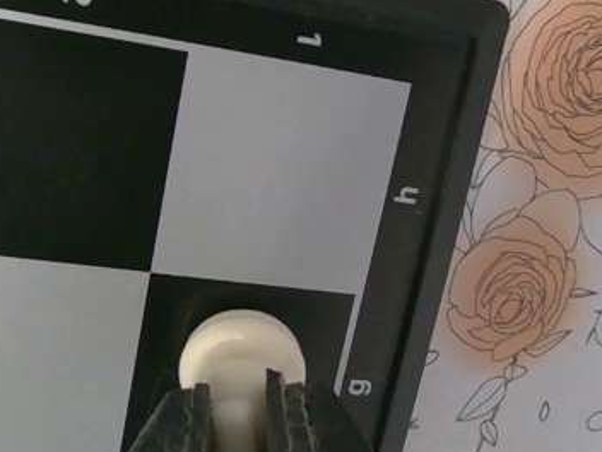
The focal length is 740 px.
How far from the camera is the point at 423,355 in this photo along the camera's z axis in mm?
122

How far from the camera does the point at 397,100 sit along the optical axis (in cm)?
10.7

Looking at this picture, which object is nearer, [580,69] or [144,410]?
[144,410]

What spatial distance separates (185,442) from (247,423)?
22 millimetres

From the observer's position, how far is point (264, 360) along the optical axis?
108 mm

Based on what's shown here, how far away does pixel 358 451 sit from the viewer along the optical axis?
7.5 centimetres

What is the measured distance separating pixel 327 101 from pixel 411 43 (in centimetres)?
1.5

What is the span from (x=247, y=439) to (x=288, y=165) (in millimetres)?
37

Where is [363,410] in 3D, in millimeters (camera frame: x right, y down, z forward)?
(10, 29, 121)

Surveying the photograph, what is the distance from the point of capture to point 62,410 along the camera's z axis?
107 mm

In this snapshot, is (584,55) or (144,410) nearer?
(144,410)

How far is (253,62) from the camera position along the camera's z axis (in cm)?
10.0

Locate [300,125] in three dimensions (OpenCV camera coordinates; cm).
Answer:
(0.0, -1.4, 10.4)

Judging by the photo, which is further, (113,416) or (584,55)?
(584,55)

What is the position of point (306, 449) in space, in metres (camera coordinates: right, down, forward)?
(0.000, 0.022, 0.077)

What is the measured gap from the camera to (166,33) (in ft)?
0.312

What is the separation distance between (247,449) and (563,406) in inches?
3.31

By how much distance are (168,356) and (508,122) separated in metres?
0.071

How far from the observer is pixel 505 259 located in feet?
0.461

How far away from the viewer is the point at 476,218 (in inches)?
5.36

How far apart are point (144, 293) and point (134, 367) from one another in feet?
0.038
